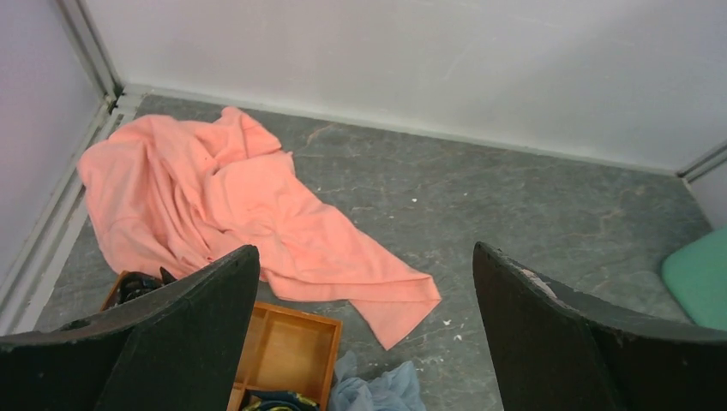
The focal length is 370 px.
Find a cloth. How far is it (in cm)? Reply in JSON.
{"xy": [195, 192], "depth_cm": 50.2}
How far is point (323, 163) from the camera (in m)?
0.619
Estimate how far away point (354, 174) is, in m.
0.620
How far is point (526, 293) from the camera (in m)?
0.098
